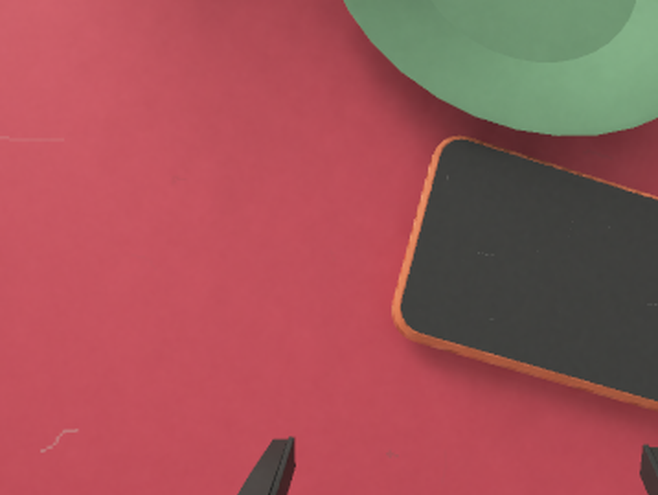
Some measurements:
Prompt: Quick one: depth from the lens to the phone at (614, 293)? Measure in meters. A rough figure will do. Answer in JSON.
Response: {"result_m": 0.23}

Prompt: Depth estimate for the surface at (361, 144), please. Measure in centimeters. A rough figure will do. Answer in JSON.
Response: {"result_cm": 24}

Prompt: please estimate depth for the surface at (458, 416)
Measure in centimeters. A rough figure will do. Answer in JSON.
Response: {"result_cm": 22}

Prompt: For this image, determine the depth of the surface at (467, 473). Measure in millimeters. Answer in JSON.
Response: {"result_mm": 220}

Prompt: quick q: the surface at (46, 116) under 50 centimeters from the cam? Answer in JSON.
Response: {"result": true}

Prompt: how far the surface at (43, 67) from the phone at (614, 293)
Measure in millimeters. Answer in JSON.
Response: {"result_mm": 204}

